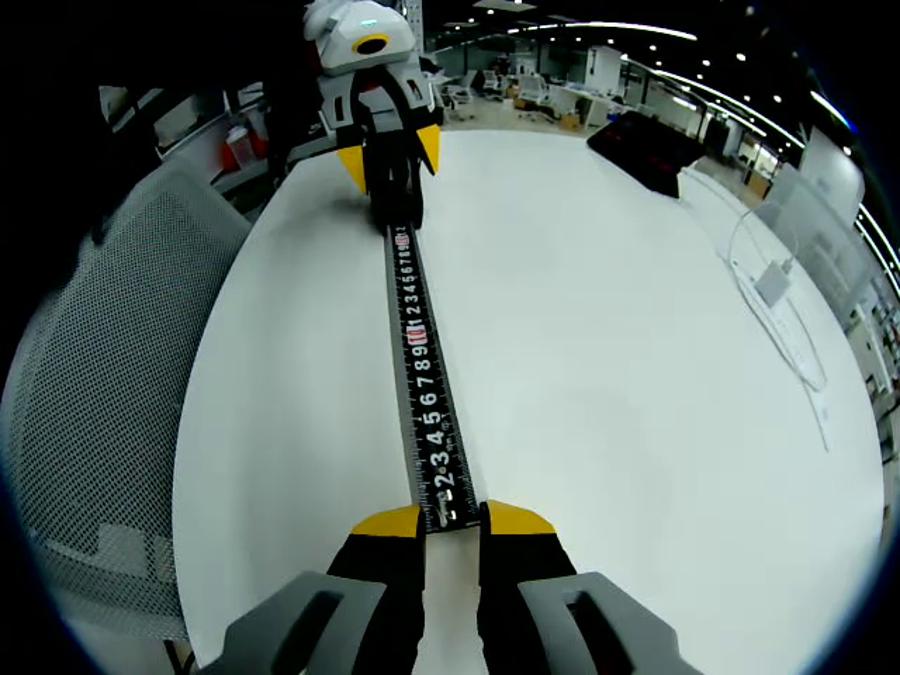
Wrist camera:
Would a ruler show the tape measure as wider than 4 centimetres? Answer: no
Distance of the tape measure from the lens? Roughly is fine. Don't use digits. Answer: fourteen centimetres
